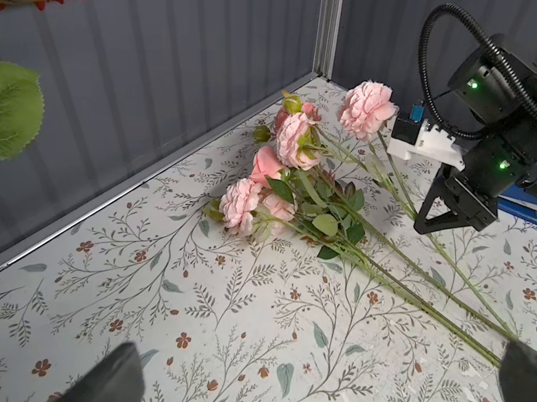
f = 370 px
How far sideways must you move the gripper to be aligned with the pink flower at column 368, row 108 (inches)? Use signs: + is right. +2.4
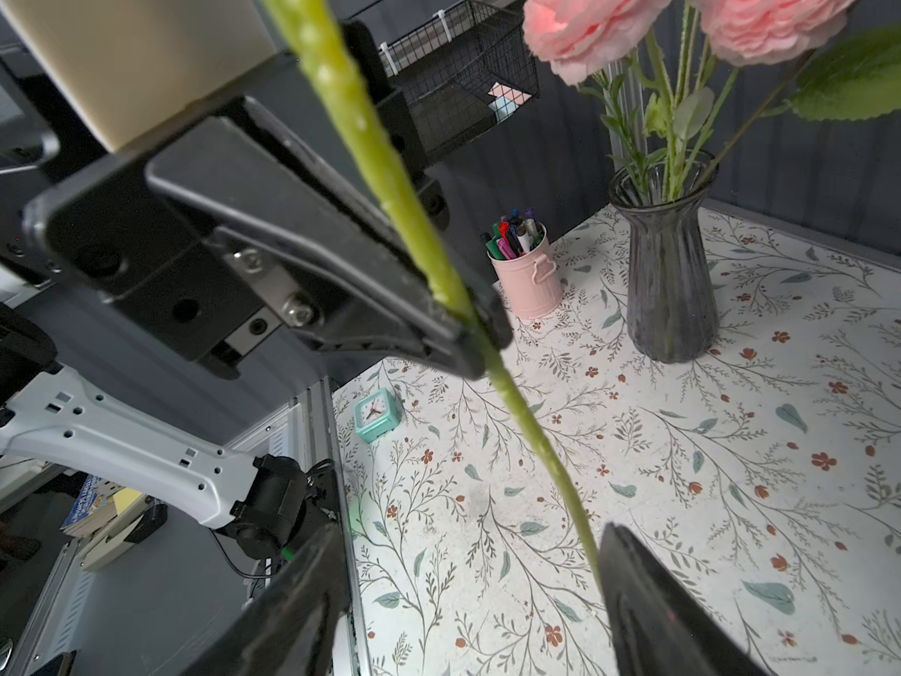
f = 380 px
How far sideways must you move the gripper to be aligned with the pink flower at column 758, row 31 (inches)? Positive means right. +5.5
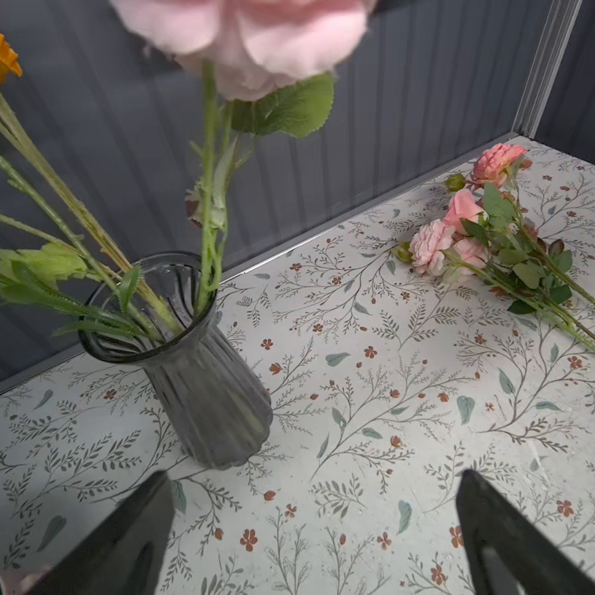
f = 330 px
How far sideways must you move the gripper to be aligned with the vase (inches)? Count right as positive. -2.6
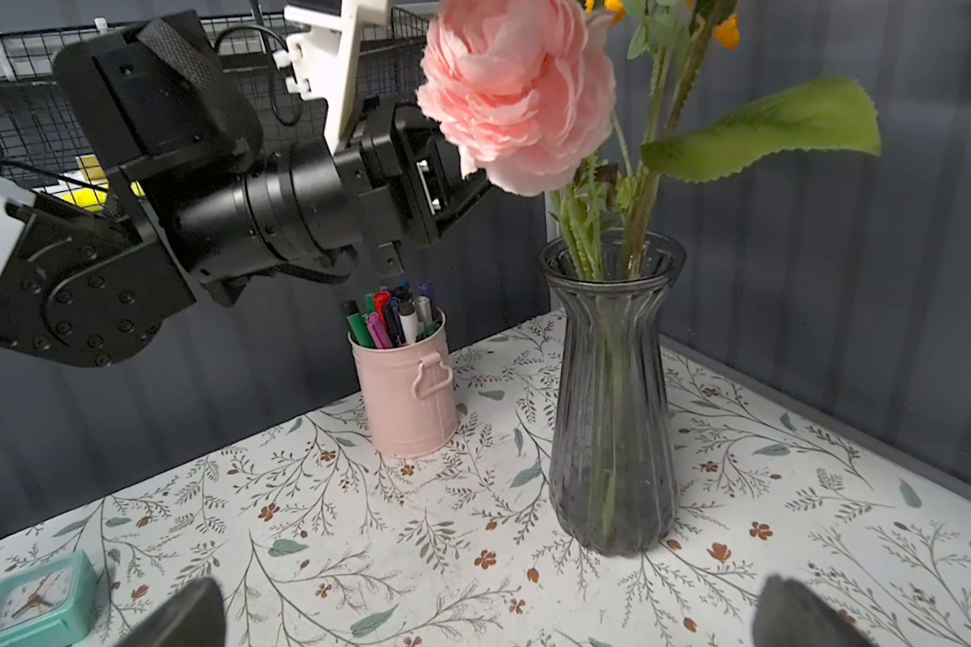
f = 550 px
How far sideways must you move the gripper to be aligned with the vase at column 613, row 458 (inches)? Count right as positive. +3.1
